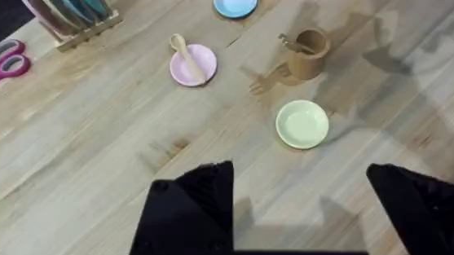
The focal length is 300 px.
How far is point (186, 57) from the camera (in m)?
0.50
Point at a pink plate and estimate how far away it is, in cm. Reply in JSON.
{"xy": [202, 55], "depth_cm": 50.5}
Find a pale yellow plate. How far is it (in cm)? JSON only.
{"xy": [302, 120], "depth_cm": 46.0}
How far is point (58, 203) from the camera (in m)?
0.46
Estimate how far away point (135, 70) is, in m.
0.52
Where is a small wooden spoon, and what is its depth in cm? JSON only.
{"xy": [177, 41], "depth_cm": 51.4}
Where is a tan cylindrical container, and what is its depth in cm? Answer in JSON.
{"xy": [304, 63], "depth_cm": 43.9}
